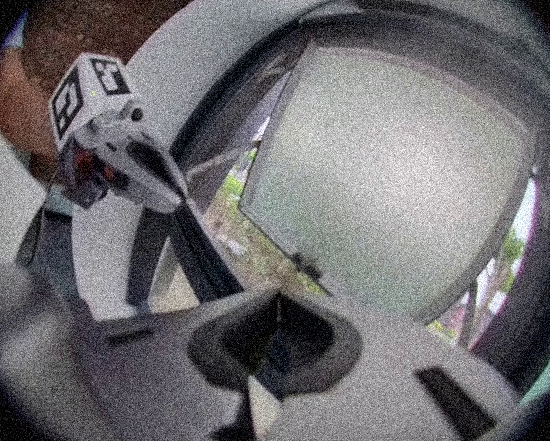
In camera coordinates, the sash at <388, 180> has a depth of 12.3 inches.
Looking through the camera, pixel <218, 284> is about 9.1 inches away.
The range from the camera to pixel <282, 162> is 20.6 inches.
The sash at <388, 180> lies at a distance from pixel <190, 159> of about 22.1 inches.
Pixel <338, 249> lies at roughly 16.7 inches from the camera.
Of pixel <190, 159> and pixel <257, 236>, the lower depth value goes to pixel <190, 159>.
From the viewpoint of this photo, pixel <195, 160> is 15.5 inches away.
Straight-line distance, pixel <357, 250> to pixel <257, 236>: 60.2 inches.
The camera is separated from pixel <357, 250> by 15.2 inches.
